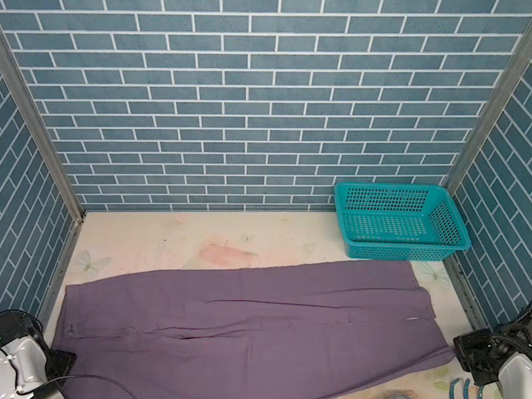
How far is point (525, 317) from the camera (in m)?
0.66
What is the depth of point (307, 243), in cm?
115.4
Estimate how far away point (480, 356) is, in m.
0.72
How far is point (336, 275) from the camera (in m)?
1.09
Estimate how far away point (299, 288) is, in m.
1.05
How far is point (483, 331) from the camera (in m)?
0.76
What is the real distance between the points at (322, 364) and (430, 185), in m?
0.68
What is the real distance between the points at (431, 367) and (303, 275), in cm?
40.0
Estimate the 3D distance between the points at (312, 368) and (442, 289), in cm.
45.4
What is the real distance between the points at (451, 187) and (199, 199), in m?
0.80
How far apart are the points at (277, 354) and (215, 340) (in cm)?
15.7
